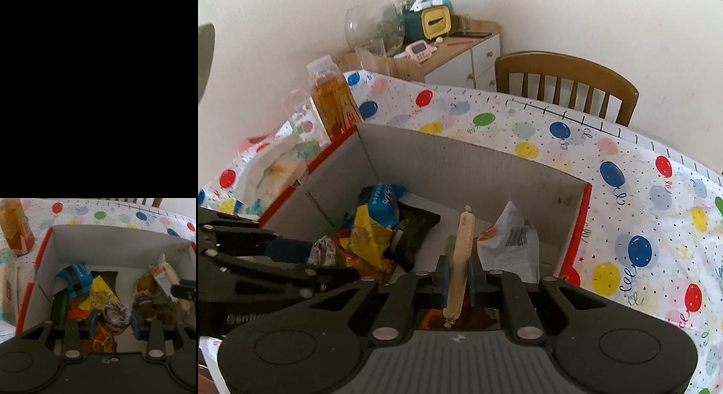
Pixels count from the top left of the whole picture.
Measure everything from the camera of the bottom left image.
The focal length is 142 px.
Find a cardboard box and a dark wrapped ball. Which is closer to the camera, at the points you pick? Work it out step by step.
Cardboard box: at (118, 240), depth ≈ 25.1 cm
Dark wrapped ball: at (116, 317), depth ≈ 13.5 cm
Comparison: 13.5 < 25.1
Closer to the camera: dark wrapped ball
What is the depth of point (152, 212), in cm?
46.2
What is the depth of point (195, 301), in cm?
11.6
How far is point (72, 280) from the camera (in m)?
0.24
